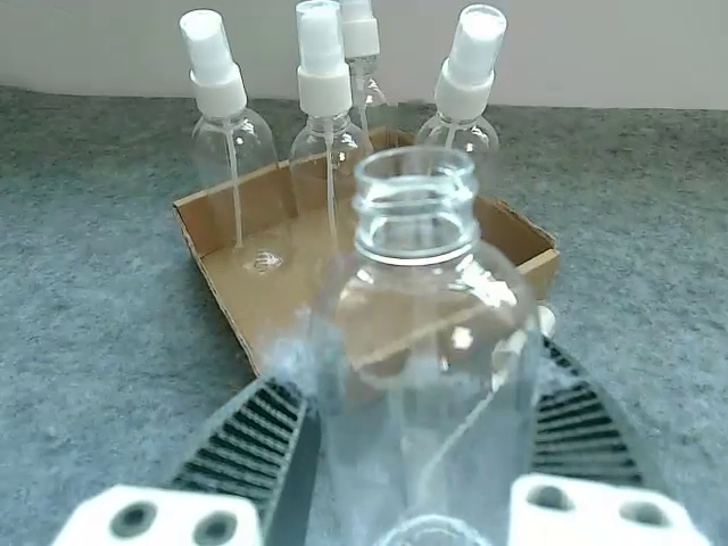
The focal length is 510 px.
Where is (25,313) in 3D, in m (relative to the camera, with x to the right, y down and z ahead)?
(-0.194, 0.024, 0.296)

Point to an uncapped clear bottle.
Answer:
(415, 205)

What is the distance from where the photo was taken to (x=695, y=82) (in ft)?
1.306

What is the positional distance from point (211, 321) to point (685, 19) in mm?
388

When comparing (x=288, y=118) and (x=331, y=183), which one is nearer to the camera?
(x=331, y=183)

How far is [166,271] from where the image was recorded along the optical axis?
1.034 ft

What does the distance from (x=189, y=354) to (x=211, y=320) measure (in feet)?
0.077

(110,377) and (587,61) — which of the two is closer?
(110,377)

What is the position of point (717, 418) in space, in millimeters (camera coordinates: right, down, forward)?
(158, 65, 229)

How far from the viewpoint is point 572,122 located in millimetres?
411

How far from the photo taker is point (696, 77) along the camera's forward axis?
1.297 feet

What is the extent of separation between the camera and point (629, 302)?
0.279m

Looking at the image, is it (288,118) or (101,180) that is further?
(288,118)

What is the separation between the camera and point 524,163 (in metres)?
0.376

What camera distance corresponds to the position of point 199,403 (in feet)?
0.815

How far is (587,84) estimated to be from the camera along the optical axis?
0.412m

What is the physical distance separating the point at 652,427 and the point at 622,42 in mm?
296

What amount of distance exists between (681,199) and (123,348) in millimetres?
353
